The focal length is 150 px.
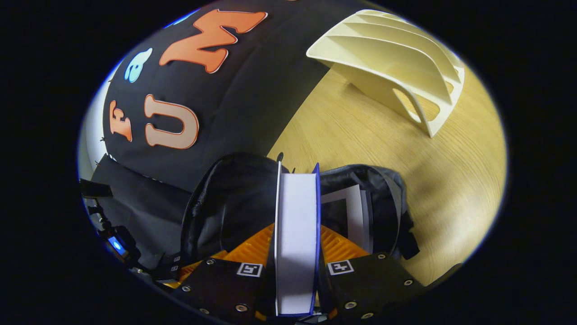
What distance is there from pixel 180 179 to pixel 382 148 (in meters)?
1.012

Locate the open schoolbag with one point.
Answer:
(234, 202)

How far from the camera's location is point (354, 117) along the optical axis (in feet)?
1.032

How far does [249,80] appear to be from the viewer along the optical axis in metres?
0.441

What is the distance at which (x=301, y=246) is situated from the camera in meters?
0.102

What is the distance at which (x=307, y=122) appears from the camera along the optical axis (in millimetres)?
511

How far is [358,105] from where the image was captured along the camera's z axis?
1.015ft

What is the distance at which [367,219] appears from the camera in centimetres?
19.5

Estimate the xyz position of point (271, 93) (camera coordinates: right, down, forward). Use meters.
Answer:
(-0.075, -0.334, 0.515)

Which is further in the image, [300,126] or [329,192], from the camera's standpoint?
[300,126]

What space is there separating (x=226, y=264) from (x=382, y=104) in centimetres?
37.9

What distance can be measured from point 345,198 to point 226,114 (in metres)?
0.560

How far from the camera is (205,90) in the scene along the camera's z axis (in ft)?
1.343

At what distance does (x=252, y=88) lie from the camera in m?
0.474

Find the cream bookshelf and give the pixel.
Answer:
[397,59]

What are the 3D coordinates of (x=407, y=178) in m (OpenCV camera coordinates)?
(0.192, 0.022, 0.177)

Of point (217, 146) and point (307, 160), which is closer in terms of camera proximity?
point (307, 160)

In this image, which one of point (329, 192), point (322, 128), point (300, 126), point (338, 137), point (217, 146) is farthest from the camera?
point (217, 146)

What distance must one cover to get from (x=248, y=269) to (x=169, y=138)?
740 millimetres
